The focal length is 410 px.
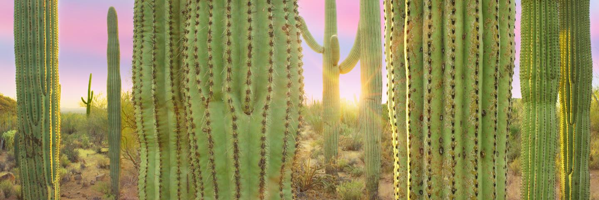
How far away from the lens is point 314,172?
27.1 feet

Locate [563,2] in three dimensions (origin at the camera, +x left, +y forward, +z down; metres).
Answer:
(-3.18, 4.98, -1.17)

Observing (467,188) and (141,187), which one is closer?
(467,188)

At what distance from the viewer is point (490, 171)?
2049mm

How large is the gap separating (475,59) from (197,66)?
1.46m

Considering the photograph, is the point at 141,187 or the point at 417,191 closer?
the point at 417,191

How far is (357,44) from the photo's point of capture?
8.63 meters

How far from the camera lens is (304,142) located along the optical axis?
13.4m

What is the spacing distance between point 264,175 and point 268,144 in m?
0.18

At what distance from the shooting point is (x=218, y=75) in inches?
91.5

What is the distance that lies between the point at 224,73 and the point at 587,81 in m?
4.78

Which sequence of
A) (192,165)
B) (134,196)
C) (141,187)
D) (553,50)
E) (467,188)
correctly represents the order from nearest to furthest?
(467,188) < (192,165) < (141,187) < (553,50) < (134,196)

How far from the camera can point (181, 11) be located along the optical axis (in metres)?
2.79

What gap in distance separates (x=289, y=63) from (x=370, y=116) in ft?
17.1

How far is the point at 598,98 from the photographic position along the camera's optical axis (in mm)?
13023

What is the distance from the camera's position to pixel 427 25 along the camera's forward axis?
6.47 ft

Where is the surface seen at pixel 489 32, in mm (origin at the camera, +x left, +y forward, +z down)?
(-916, 1995, -326)

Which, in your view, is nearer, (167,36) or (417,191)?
(417,191)

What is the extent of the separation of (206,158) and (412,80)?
1232mm

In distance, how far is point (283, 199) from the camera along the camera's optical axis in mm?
2514

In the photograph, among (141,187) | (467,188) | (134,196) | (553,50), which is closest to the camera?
(467,188)

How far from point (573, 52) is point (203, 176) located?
4814 mm

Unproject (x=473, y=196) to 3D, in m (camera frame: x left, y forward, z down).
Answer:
(-0.84, 2.00, 0.47)
